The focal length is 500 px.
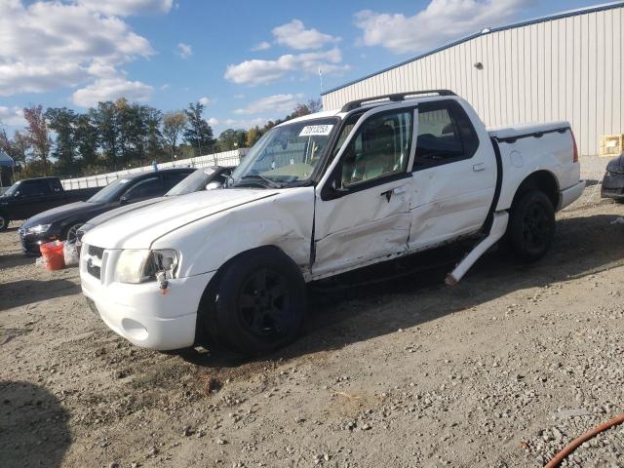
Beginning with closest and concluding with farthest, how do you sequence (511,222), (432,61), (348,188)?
(348,188)
(511,222)
(432,61)

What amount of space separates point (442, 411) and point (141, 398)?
79.6 inches

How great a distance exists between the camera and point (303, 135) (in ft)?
15.9

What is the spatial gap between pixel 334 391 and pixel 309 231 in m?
1.39

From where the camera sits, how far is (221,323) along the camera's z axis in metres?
3.63

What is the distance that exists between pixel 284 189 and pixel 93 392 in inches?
83.0

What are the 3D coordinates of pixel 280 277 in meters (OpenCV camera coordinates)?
(-0.25, 0.34, 3.96)

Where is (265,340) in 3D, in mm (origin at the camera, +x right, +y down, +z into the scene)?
(-356, 821, 3881)

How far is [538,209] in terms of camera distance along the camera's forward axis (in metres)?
5.73

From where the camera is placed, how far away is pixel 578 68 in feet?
55.7

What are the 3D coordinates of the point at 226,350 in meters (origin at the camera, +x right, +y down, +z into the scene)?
(-0.68, 0.93, 4.03)

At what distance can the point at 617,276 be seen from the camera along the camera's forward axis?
505cm

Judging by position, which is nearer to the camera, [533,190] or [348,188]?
[348,188]

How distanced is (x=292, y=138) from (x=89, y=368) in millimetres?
2744

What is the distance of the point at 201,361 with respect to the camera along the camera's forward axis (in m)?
4.02

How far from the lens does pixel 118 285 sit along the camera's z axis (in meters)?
3.66

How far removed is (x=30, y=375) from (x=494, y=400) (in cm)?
353

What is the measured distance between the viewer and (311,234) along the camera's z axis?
4.20 metres

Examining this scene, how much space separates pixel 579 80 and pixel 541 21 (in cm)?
248

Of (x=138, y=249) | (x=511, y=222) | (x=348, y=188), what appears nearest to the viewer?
(x=138, y=249)

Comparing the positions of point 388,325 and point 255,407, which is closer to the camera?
point 255,407

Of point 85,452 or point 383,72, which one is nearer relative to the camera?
point 85,452

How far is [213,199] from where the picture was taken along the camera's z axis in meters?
4.30
